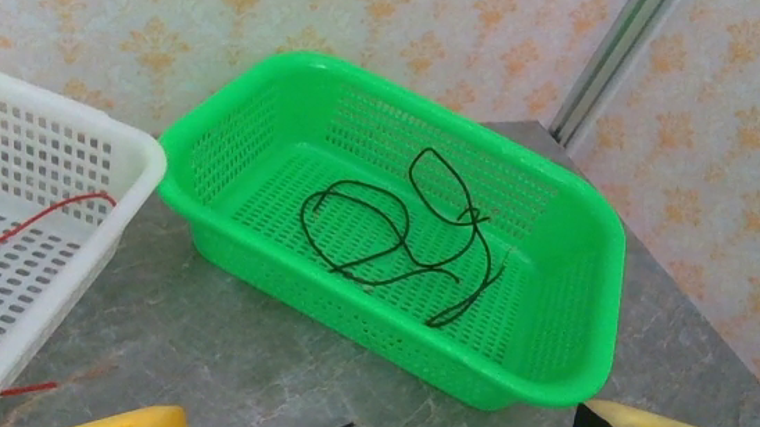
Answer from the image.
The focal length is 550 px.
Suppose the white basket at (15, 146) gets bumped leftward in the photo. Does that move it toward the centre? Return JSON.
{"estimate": "no"}
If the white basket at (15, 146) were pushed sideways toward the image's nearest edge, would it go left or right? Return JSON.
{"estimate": "left"}
